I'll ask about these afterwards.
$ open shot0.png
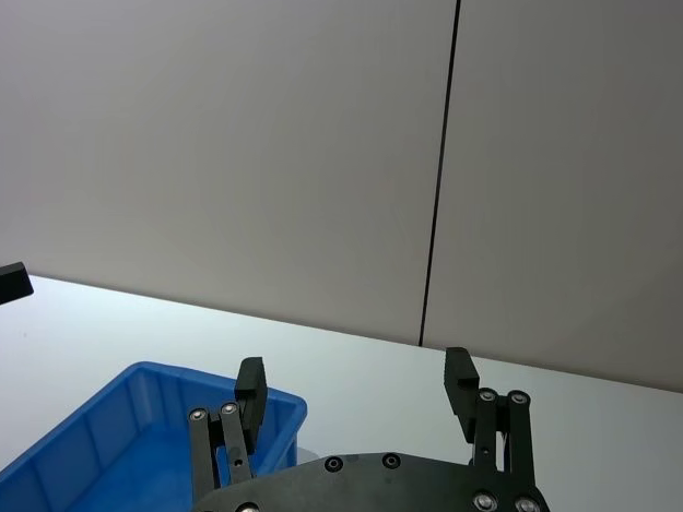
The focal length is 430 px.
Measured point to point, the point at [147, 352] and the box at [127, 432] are 160 millimetres apart.
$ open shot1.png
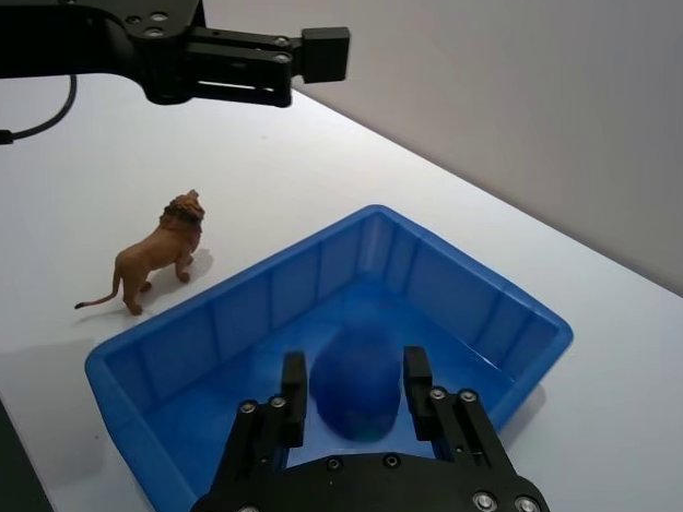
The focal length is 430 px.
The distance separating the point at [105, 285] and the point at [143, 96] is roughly 373 millimetres.
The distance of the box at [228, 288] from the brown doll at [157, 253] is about 93 millimetres.
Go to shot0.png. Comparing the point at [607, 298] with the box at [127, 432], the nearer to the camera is the box at [127, 432].
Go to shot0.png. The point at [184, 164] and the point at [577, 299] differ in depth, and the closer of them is the point at [577, 299].
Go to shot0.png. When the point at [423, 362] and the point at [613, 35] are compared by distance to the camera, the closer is the point at [613, 35].
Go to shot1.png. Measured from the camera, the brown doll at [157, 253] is 331 millimetres away.
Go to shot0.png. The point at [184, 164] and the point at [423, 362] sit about 410 millimetres from each other.
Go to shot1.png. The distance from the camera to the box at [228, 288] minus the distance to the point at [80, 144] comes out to -234 millimetres.
